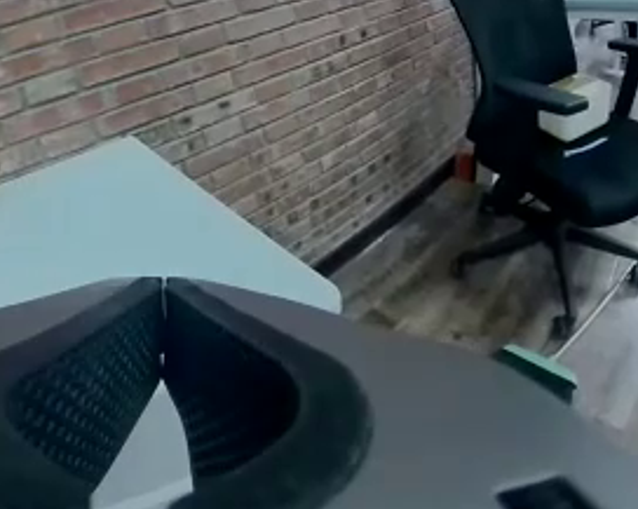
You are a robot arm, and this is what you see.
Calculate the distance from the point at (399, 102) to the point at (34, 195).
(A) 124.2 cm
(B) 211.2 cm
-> (A) 124.2 cm
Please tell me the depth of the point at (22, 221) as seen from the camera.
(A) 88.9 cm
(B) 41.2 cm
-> (B) 41.2 cm
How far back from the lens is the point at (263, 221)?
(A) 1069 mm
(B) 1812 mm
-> (A) 1069 mm
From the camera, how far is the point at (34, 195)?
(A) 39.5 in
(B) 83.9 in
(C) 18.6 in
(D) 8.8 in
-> (C) 18.6 in
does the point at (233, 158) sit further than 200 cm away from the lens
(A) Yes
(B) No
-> (B) No
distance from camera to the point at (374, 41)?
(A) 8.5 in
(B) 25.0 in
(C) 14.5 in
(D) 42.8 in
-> (D) 42.8 in
